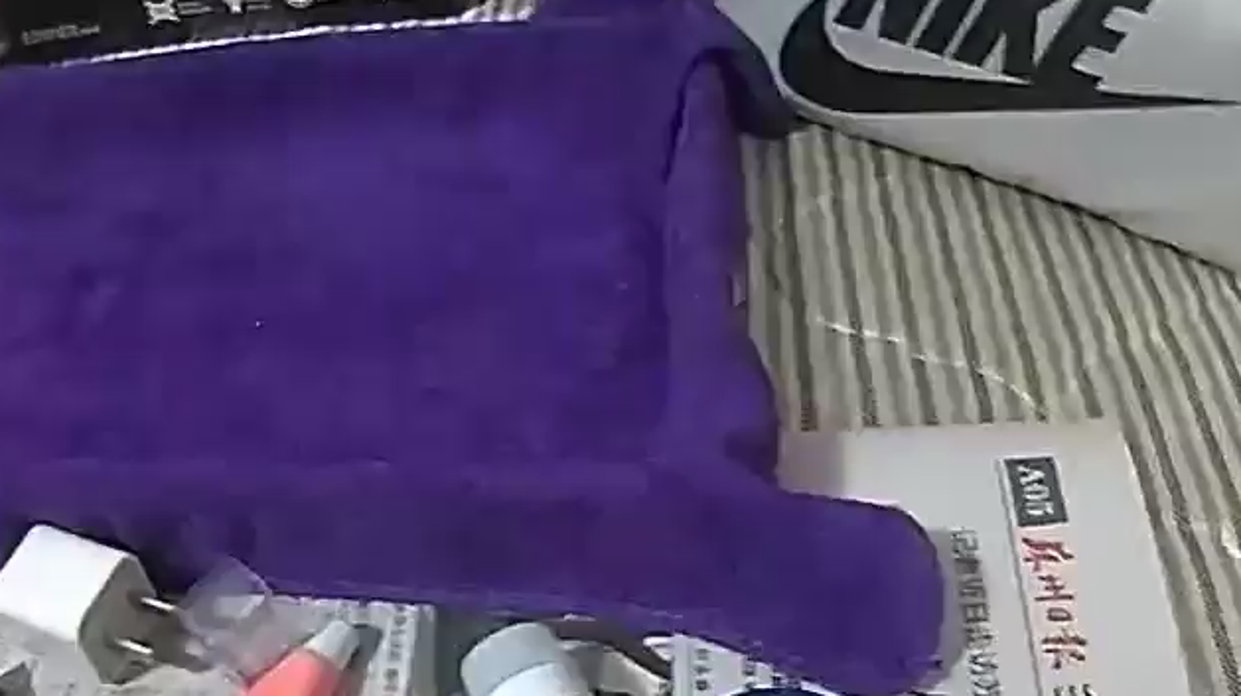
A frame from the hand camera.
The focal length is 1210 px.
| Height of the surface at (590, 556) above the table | 0.8 inches |
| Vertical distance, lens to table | 9.0 inches |
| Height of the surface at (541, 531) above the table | 1.0 inches |
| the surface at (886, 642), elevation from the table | 0.7 inches |
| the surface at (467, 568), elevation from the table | 0.6 inches |
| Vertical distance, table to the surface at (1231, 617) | 0.0 inches |
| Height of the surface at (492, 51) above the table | 1.3 inches |
